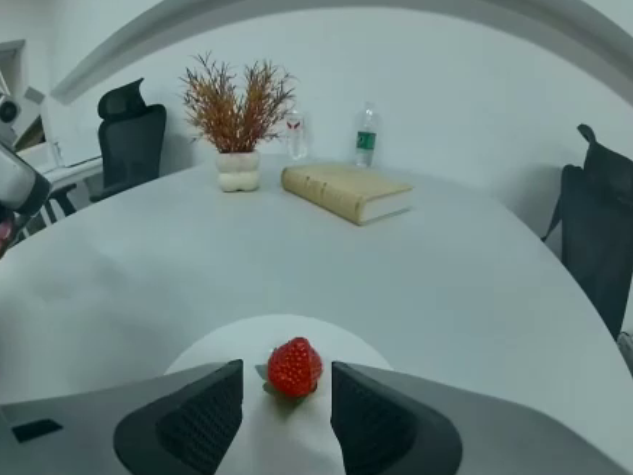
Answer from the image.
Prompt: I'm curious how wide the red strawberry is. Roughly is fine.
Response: Roughly 3cm.

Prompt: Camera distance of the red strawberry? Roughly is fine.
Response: Roughly 11cm.

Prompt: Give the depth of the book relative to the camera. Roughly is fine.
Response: Roughly 32cm.

